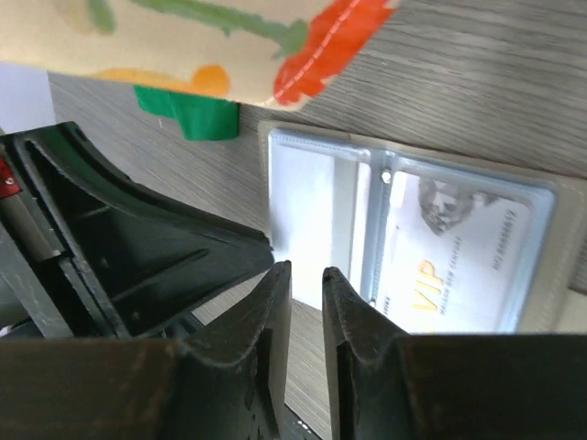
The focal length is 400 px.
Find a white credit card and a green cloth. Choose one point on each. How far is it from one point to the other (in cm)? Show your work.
White credit card: at (457, 226), depth ≈ 15.8 cm
Green cloth: at (205, 116), depth ≈ 23.6 cm
Difference across the image ≈ 13.8 cm
Depth difference = 23.6 - 15.8 = 7.8 cm
Total distance = sqrt(difference across the image^2 + depth difference^2) = sqrt(13.8^2 + 7.8^2) = 15.9 cm
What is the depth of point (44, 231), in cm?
15.9
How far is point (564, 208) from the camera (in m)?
0.14
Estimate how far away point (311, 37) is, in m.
0.08
